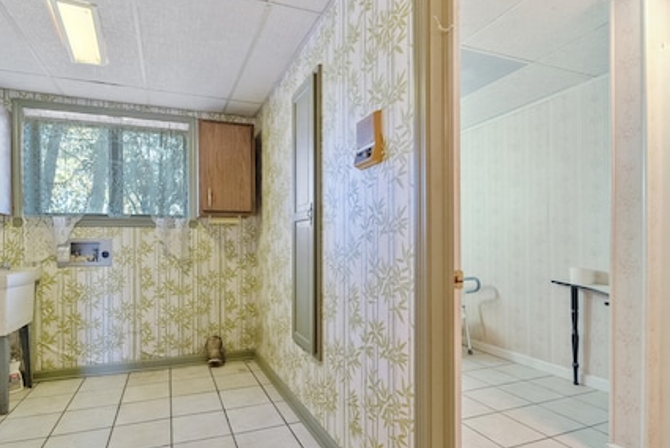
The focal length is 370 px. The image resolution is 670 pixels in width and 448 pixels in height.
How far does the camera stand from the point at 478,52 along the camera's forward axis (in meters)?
2.60

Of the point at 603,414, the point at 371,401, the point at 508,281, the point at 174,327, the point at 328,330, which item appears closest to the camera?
the point at 371,401

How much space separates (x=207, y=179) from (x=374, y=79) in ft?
6.29

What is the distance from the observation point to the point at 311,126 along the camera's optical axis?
82.2 inches

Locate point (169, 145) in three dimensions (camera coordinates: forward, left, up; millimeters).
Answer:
(3130, 1482, 678)

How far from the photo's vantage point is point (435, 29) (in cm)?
125

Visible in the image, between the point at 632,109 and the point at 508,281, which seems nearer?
the point at 632,109

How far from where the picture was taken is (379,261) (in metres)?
1.47

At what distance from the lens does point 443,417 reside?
1.16 metres

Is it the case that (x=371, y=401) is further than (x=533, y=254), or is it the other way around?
(x=533, y=254)

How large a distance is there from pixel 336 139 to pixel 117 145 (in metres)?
2.14

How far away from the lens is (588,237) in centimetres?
309

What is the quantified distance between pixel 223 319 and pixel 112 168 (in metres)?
1.62

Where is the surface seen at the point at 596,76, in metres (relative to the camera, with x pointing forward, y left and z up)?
(3.05, -1.88, 1.06)

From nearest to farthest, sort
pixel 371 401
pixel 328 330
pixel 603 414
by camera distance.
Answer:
pixel 371 401
pixel 328 330
pixel 603 414

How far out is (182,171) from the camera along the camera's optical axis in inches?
124

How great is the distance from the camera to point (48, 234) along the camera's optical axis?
2.68m

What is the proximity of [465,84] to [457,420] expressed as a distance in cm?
263

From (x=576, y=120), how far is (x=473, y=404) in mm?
2331

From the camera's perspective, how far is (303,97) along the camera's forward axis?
2.24 metres

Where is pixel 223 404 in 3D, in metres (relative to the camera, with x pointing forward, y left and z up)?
(2.30, 0.77, -1.22)

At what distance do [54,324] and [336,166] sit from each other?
263 cm
